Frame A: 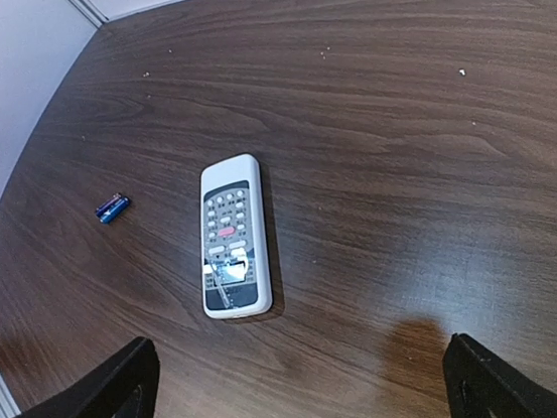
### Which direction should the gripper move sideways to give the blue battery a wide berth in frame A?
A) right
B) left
A) right

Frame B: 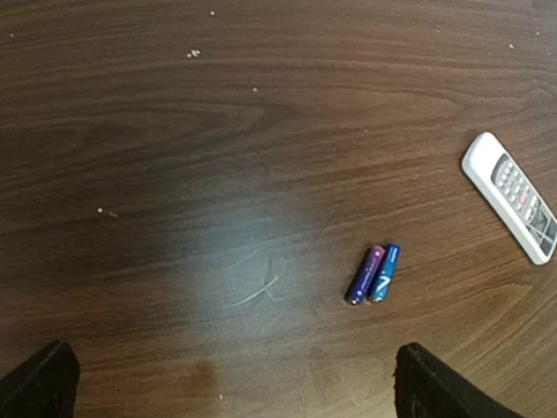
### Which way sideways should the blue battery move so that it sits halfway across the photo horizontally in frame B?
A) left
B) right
A) left

